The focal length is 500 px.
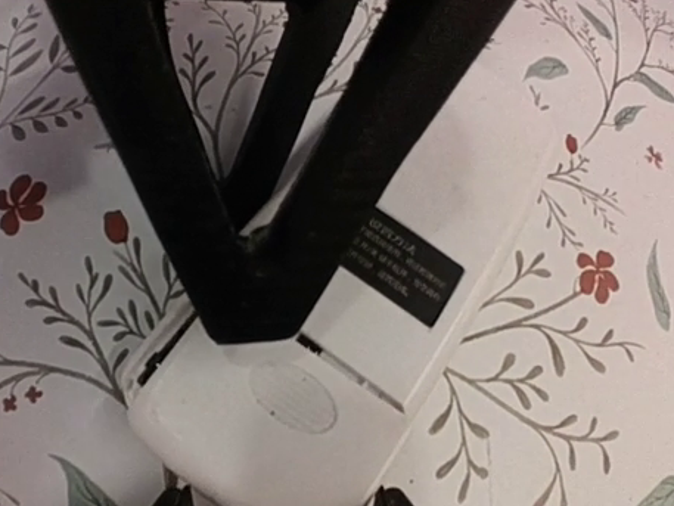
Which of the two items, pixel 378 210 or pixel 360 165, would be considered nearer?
pixel 360 165

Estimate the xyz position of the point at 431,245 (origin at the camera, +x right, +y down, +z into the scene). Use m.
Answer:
(0.021, -0.002, 0.112)

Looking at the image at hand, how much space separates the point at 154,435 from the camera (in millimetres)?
86

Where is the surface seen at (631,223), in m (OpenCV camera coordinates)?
(0.103, -0.010, 0.155)

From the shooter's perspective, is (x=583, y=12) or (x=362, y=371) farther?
(x=583, y=12)

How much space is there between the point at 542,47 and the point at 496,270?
0.117 meters

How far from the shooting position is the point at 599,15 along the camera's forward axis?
204 millimetres

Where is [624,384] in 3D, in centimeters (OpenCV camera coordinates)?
(8.7, 3.8, 13.1)

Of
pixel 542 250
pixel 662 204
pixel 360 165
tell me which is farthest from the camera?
pixel 662 204

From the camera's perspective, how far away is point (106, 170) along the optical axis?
0.123m

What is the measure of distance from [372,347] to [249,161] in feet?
0.165

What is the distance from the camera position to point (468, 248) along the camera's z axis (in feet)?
0.374

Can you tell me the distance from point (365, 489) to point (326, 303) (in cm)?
3.8

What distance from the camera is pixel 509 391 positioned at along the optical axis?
12.2cm

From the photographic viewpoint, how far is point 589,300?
138mm

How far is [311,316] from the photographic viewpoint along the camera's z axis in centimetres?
10.0

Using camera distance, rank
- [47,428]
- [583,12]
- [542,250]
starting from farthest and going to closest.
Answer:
[583,12] > [542,250] > [47,428]

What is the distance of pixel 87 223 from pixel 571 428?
139 mm

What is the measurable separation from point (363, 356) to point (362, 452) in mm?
19

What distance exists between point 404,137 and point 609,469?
0.116 metres

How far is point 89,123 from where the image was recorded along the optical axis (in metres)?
0.127

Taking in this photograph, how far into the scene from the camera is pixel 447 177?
121 millimetres

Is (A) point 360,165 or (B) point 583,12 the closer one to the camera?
(A) point 360,165
